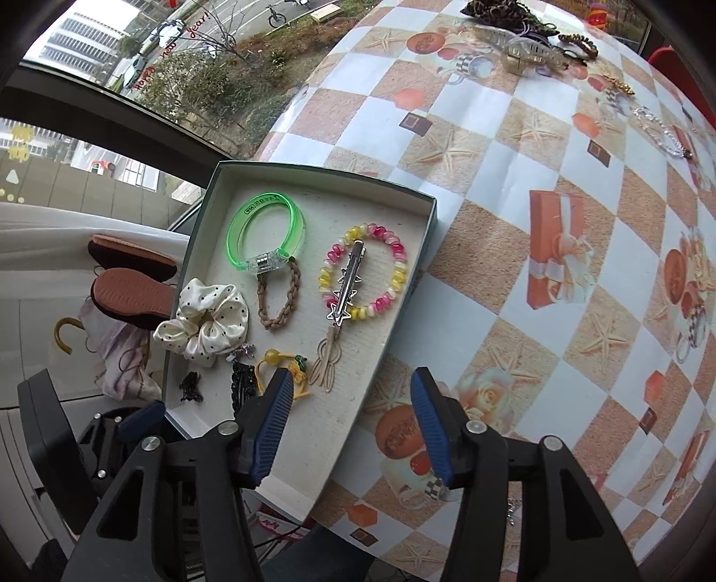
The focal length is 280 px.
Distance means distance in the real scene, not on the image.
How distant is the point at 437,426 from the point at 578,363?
166 mm

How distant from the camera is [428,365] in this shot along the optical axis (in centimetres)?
19.7

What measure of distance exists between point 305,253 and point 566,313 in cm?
21.7

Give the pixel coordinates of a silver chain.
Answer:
(662,130)

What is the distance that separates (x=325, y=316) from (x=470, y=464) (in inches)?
6.71

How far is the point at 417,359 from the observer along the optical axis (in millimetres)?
200

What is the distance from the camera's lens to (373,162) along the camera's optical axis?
0.212 meters

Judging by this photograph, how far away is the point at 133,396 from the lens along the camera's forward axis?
0.460 metres

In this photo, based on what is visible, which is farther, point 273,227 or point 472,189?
point 273,227

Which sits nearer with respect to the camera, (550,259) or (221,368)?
(550,259)

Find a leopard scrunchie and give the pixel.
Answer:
(497, 11)

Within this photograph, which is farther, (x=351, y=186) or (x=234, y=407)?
(x=234, y=407)

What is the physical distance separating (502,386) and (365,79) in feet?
1.030

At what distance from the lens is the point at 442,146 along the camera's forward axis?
0.194 meters

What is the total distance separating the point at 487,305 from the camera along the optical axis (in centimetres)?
18.3

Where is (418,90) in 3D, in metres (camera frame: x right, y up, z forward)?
(0.065, 0.206, 0.197)

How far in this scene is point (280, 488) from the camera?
0.754 ft

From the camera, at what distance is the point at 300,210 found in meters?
0.230

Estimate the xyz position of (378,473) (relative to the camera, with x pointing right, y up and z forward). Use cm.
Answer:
(2.4, -14.6, 20.7)
